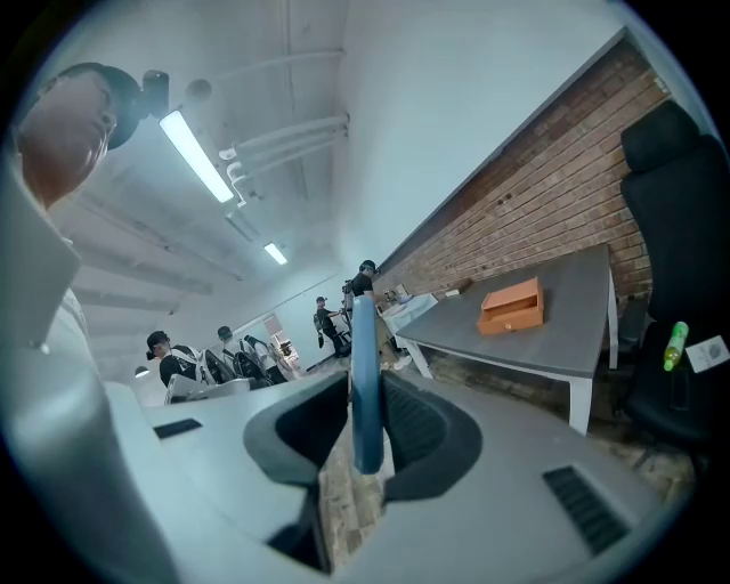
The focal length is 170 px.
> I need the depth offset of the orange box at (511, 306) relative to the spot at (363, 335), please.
46 centimetres
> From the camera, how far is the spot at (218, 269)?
345 centimetres
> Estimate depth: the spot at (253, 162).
129 centimetres
